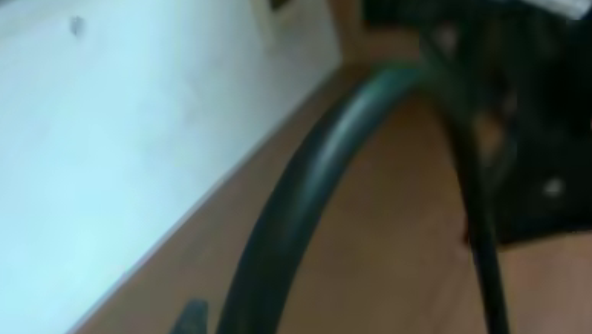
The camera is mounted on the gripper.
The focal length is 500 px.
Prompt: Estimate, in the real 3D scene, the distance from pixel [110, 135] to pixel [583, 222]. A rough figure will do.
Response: Around 56 centimetres

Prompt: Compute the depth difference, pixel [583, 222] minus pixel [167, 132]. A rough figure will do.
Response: Around -51 centimetres

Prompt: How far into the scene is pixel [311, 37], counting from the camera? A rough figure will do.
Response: Around 100 centimetres

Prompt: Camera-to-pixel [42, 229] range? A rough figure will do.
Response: Around 57 centimetres

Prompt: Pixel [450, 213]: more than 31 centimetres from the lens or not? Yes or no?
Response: Yes

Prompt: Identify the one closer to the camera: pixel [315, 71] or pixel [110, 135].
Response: Pixel [110, 135]

